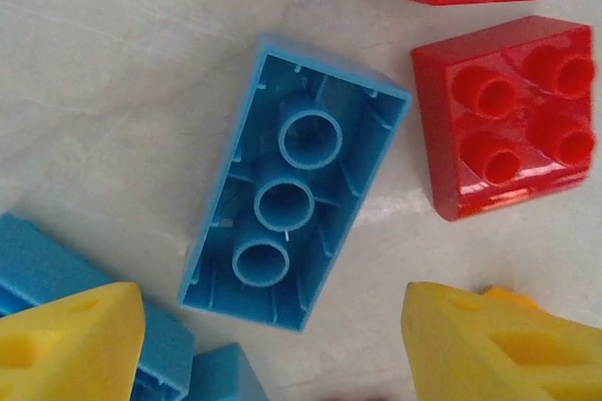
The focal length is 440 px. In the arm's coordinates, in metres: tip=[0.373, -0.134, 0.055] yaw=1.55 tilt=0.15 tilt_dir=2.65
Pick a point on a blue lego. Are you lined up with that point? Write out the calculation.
Blue lego: at (274, 233)
Going straight down, the gripper lands at: (269, 274)
Error right in the image ≈ 0.001 m
Error up in the image ≈ 0.010 m
Image right, in the arm's axes = (cos(yaw), sin(yaw)) = (cos(1.55), sin(1.55)) = (0.021, 1.000)
Image up, in the arm's axes = (-sin(yaw), cos(yaw)) = (-1.000, 0.021)
Move = error right * image right + error up * image up = 0.001 * (0.021, 1.000) + 0.010 * (-1.000, 0.021) = (-0.010, 0.001) m
Goal = tip + move = (0.373, -0.134) + (-0.010, 0.001) = (0.363, -0.133) m
Distance to move = sqrt((-0.010)^2 + 0.001^2) = 0.010 m
Lined up (within 0.02 m)? 0.010 < 0.02, so yes
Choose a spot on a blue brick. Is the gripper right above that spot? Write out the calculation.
Blue brick: at (224, 382)
Going straight down, the gripper lands at: (269, 274)
Error right in the image ≈ -0.012 m
Error up in the image ≈ -0.044 m
Image right, in the arm's axes = (cos(yaw), sin(yaw)) = (cos(1.55), sin(1.55)) = (0.021, 1.000)
Image up, in the arm's axes = (-sin(yaw), cos(yaw)) = (-1.000, 0.021)
Move = error right * image right + error up * image up = -0.012 * (0.021, 1.000) + (-0.044) * (-1.000, 0.021) = (0.044, -0.013) m
Goal = tip + move = (0.373, -0.134) + (0.044, -0.013) = (0.417, -0.147) m
Distance to move = sqrt(0.044^2 + (-0.013)^2) = 0.046 m
Lined up (within 0.02 m)? 0.046 >= 0.02, so no
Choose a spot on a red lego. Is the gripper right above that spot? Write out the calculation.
Red lego: at (505, 89)
Going straight down, the gripper lands at: (269, 274)
Error right in the image ≈ 0.048 m
Error up in the image ≈ 0.044 m
Image right, in the arm's axes = (cos(yaw), sin(yaw)) = (cos(1.55), sin(1.55)) = (0.021, 1.000)
Image up, in the arm's axes = (-sin(yaw), cos(yaw)) = (-1.000, 0.021)
Move = error right * image right + error up * image up = 0.048 * (0.021, 1.000) + 0.044 * (-1.000, 0.021) = (-0.043, 0.049) m
Goal = tip + move = (0.373, -0.134) + (-0.043, 0.049) = (0.330, -0.085) m
Distance to move = sqrt((-0.043)^2 + 0.049^2) = 0.065 m
Lined up (within 0.02 m)? 0.065 >= 0.02, so no
